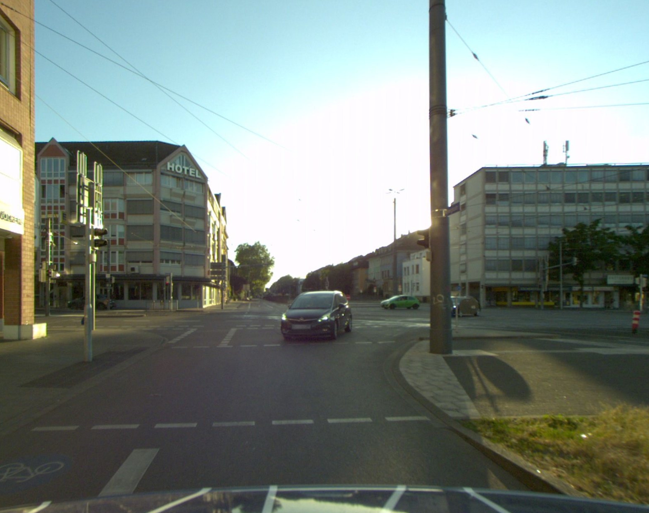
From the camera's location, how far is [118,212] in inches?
1623

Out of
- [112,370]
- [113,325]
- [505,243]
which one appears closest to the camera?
[112,370]

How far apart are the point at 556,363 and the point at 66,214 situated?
46.9 meters

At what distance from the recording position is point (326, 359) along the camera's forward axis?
9.42 m

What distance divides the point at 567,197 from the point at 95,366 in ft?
211

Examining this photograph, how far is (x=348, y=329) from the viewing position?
15017mm

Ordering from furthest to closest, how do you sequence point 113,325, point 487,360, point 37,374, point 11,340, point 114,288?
1. point 114,288
2. point 113,325
3. point 11,340
4. point 487,360
5. point 37,374

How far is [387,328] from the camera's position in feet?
58.0

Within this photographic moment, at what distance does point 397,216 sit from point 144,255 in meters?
30.2

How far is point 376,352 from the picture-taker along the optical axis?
34.5 ft

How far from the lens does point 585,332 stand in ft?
54.9

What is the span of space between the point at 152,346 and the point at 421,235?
8.65 meters

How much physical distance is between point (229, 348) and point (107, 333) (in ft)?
21.4

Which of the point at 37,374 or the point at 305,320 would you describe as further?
the point at 305,320

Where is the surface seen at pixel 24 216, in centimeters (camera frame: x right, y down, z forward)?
(-962, -131, 1104)

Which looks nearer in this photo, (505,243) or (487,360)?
(487,360)

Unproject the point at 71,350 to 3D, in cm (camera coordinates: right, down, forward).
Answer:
(-735, 270, 979)

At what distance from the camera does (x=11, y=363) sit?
762 cm

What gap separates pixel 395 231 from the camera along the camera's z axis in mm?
47824

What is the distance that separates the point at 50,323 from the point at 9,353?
42.2 feet

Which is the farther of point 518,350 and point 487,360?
point 518,350

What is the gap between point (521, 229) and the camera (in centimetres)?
5765

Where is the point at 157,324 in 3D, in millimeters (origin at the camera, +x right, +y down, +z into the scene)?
(-9140, 3671, 19068)
